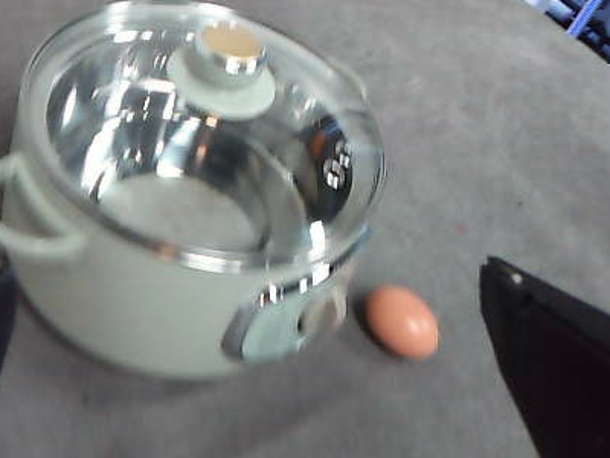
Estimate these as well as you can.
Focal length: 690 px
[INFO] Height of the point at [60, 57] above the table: 140 mm
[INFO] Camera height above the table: 424 mm
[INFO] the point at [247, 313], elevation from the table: 104 mm
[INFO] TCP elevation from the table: 319 mm
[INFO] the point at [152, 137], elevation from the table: 44 mm
